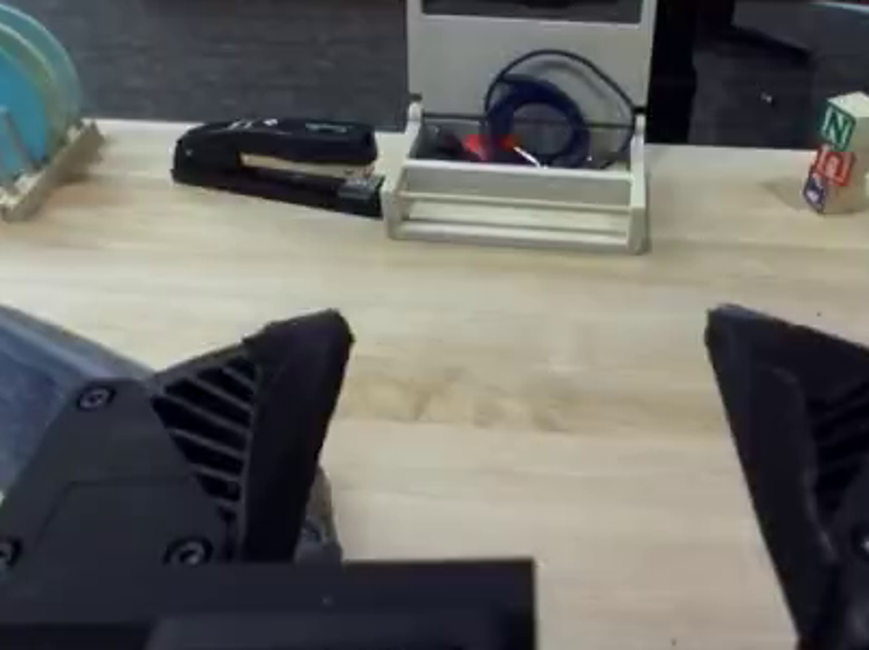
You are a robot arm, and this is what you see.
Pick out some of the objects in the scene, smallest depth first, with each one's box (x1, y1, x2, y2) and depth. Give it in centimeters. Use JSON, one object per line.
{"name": "black stapler", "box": [171, 119, 384, 219], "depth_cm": 59.3}
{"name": "dark blue cable", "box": [483, 50, 635, 167], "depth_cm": 60.2}

